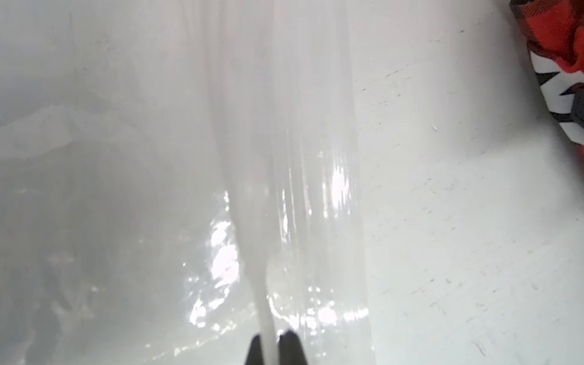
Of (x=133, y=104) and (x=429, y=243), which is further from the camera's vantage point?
(x=429, y=243)

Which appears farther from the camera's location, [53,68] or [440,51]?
[440,51]

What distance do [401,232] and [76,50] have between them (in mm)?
160

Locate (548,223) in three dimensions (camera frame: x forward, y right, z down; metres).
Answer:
(0.228, 0.135, 0.019)

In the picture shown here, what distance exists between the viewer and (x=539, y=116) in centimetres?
23.4

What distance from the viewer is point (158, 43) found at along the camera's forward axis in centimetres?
16.4

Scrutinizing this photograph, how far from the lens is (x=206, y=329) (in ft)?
0.534

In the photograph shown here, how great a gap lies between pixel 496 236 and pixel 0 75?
0.232 m

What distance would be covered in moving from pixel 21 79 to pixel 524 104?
25.0 centimetres

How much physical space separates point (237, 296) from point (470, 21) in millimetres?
186

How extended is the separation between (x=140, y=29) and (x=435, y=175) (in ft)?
0.502

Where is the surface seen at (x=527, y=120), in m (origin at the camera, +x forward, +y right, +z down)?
(0.231, 0.131, -0.034)

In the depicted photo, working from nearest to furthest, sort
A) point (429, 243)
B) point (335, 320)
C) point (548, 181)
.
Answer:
point (335, 320), point (429, 243), point (548, 181)

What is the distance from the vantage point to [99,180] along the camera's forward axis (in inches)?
6.02

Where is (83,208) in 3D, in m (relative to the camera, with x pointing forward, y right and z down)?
(0.150, -0.078, 0.008)

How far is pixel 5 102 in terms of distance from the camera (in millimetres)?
143

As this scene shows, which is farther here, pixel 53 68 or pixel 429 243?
pixel 429 243

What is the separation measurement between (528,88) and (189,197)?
0.198 meters

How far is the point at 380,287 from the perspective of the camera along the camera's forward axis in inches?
7.45

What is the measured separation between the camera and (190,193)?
0.164m

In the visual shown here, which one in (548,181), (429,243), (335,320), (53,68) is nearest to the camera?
(53,68)

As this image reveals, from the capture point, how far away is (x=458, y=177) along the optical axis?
0.689 ft

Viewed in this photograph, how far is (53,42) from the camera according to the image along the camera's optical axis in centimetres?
15.0
